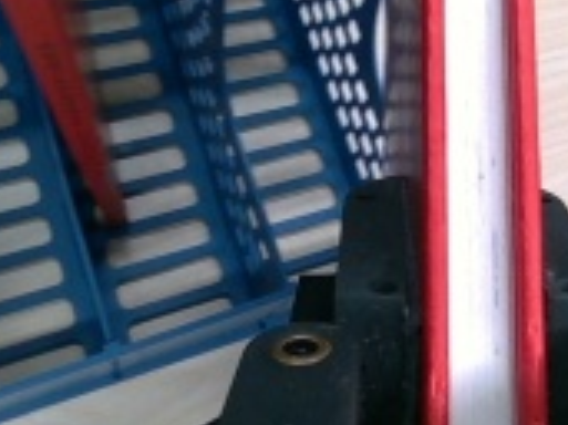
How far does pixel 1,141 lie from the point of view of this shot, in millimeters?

425 mm

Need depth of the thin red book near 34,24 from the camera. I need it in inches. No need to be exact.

8 in

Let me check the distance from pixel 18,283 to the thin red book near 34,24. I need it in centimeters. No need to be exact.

23 cm

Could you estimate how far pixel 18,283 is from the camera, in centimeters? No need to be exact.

41 cm

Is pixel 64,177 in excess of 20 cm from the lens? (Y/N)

Y

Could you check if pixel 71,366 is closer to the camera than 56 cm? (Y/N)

Y

